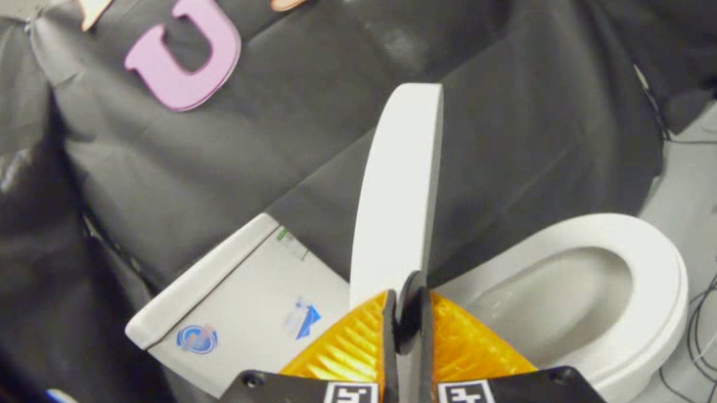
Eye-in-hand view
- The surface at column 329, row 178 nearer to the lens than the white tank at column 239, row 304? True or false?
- False
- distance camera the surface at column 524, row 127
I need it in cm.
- I'd say 63.9 cm.
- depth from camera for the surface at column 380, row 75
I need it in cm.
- I'd say 61.7 cm.
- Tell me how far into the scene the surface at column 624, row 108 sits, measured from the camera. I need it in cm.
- Roughly 62.7 cm.
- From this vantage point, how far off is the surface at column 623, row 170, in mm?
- 655 mm, roughly.
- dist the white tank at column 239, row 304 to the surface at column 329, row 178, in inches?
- Just about 15.7 in.
